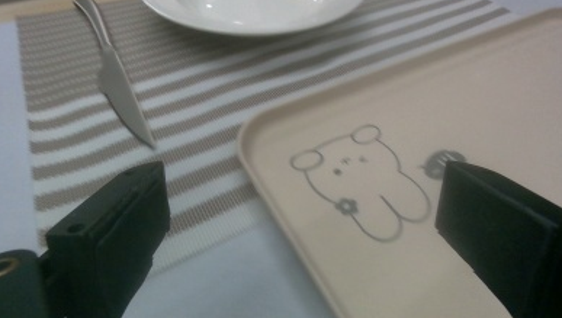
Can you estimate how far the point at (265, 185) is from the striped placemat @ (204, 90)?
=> Around 3.8 in, point to point.
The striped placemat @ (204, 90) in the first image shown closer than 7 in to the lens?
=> No.
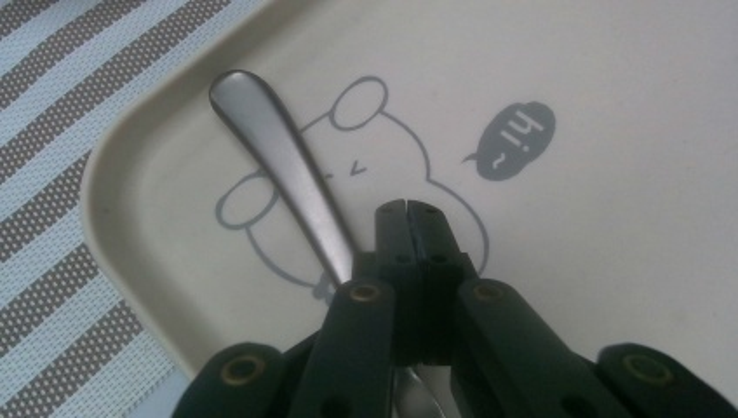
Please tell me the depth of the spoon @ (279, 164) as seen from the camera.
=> The depth is 4.6 in.
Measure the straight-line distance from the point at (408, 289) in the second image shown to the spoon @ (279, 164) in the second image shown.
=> My estimate is 2.4 in.
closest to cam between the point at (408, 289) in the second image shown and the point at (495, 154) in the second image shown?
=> The point at (408, 289) in the second image shown sits closer.
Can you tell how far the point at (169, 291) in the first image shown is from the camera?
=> Approximately 5.8 in.
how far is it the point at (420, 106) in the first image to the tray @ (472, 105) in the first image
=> About 1.6 in.
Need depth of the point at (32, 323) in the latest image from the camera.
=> The point at (32, 323) in the latest image sits about 4.4 in away.
